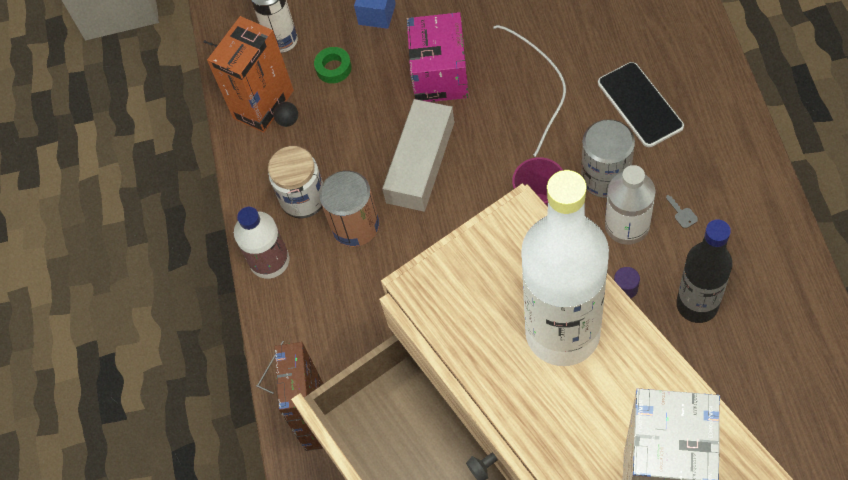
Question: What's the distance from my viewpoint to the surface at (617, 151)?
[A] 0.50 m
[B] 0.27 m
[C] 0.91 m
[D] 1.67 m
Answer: D

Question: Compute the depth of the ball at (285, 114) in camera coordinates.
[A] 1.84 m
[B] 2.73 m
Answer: A

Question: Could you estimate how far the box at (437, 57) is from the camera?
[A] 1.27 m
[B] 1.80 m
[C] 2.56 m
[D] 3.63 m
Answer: B

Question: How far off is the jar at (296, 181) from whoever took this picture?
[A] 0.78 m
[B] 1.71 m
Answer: B

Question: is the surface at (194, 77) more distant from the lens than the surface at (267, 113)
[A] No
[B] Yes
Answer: B

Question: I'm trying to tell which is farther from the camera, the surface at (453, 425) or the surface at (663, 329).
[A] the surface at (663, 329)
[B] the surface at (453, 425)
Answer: A

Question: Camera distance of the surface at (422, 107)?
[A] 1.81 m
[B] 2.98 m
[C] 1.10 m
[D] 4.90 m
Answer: A

